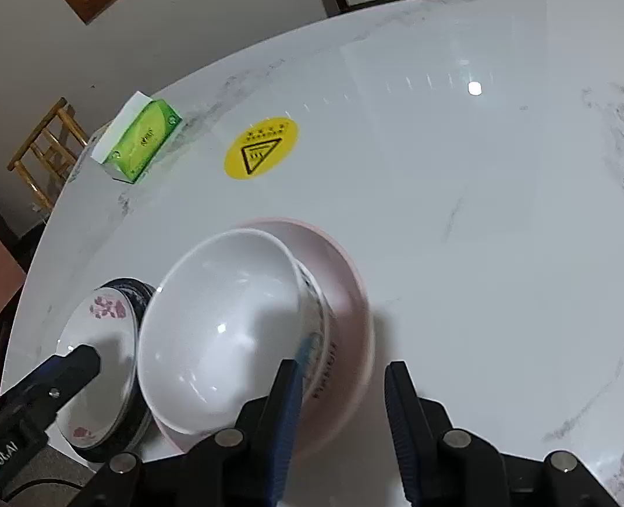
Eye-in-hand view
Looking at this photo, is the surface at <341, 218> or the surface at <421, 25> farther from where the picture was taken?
the surface at <421, 25>
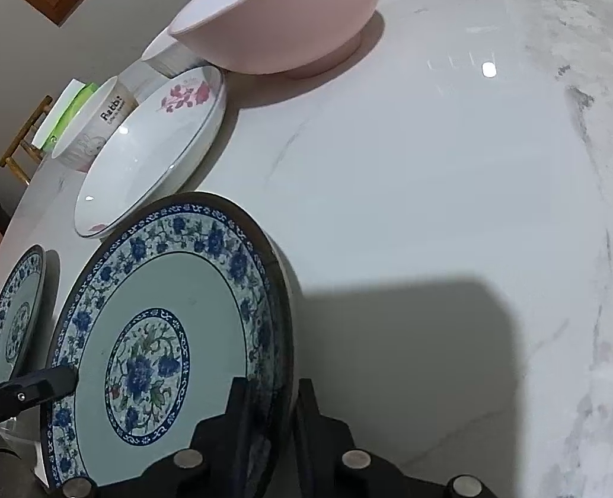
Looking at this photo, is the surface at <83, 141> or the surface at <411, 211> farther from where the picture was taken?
the surface at <83, 141>
